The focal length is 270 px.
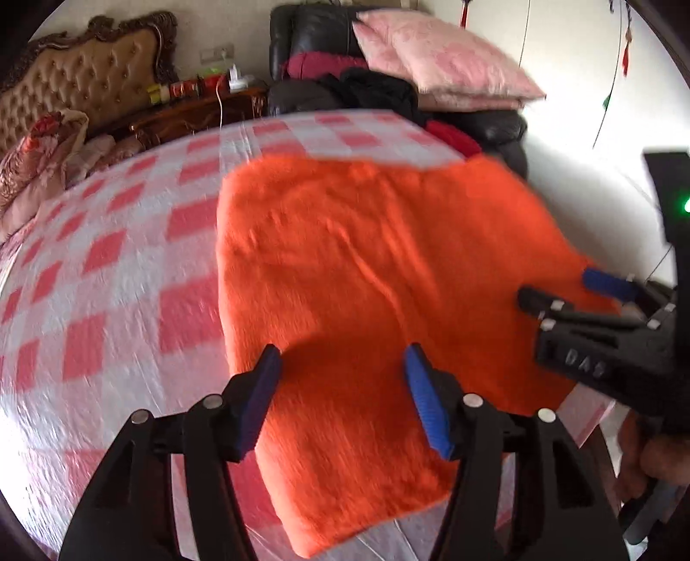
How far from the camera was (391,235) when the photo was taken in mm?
171

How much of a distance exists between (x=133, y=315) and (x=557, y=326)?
0.270 m

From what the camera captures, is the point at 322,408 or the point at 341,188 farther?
the point at 341,188

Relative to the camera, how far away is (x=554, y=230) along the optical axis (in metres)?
0.177

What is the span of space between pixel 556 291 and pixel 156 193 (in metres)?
0.425

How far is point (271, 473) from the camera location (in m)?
0.092

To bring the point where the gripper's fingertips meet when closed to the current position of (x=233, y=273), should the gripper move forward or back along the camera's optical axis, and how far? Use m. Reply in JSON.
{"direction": "forward", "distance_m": 0.024}

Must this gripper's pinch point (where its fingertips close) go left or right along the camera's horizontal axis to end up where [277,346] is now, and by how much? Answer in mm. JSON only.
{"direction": "left", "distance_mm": 32}

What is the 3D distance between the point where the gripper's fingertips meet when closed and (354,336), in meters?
0.011

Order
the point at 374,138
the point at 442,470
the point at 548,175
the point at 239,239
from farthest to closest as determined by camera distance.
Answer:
the point at 548,175, the point at 374,138, the point at 239,239, the point at 442,470

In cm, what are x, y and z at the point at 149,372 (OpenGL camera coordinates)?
(-12.7, -5.8, -13.5)

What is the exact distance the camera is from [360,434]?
0.101 meters

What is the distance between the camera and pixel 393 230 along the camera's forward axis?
0.174 metres

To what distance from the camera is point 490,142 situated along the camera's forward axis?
0.708 metres

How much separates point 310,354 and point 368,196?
12.1 centimetres

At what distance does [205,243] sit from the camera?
0.206 metres

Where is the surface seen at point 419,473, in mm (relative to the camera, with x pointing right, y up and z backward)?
(32, -78, -87)

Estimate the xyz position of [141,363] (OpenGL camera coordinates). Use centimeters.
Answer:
(-13.6, -5.3, -13.7)

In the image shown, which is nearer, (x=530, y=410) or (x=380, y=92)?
(x=530, y=410)

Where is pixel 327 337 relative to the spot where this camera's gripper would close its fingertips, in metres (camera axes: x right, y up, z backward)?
(-0.007, 0.008, -0.001)

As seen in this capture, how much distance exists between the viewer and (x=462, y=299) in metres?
0.150

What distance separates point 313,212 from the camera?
0.176 m

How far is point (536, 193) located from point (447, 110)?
447mm

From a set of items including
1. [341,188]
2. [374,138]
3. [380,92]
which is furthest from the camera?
[380,92]

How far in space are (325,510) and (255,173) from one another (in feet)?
0.712

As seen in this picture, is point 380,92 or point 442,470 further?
point 380,92

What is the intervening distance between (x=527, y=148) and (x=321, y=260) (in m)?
1.020
